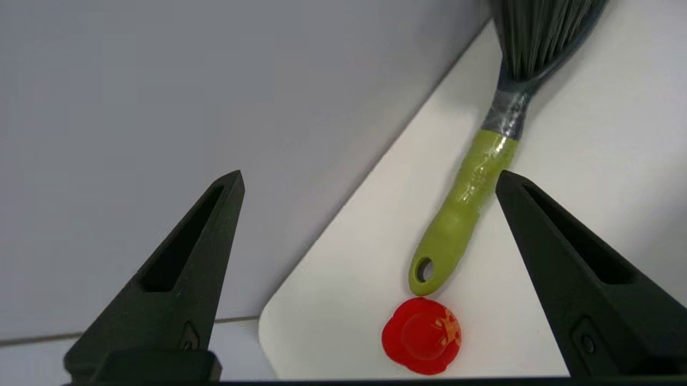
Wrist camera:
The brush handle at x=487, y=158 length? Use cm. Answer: My estimate is 12.3 cm.
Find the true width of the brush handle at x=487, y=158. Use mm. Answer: About 25 mm across.
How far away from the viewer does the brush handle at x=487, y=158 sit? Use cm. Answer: About 23.0 cm.
